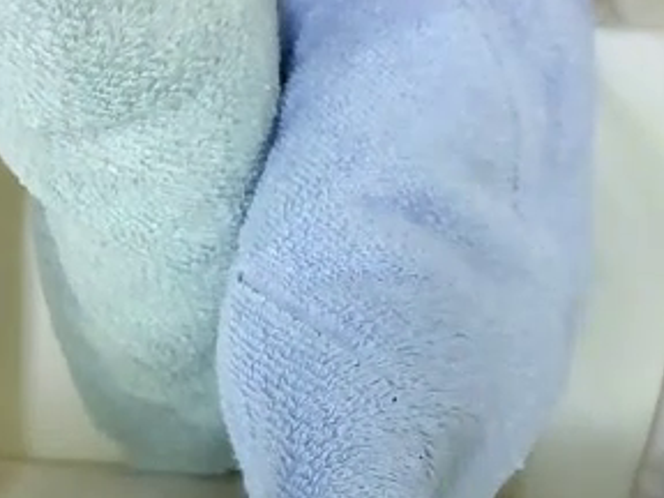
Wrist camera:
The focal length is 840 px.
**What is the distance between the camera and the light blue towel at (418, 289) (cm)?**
14 centimetres

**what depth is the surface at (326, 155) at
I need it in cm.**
16 centimetres

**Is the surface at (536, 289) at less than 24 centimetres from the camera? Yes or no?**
yes

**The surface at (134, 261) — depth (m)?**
0.19 metres

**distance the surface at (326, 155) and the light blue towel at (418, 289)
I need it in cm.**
3 centimetres

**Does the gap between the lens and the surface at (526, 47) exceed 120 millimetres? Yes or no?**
yes

